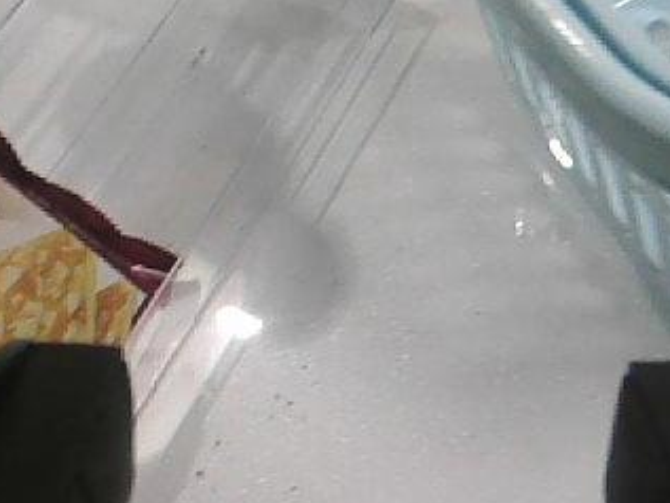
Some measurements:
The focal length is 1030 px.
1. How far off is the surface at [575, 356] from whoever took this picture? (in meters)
0.372 meters.
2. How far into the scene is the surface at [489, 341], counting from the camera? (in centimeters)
38.4 centimeters.
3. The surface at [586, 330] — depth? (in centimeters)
37.6 centimeters.
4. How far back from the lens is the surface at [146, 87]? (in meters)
0.485 meters.
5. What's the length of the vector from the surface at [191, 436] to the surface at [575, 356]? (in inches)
5.7 inches.
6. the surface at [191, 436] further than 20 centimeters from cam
Yes.
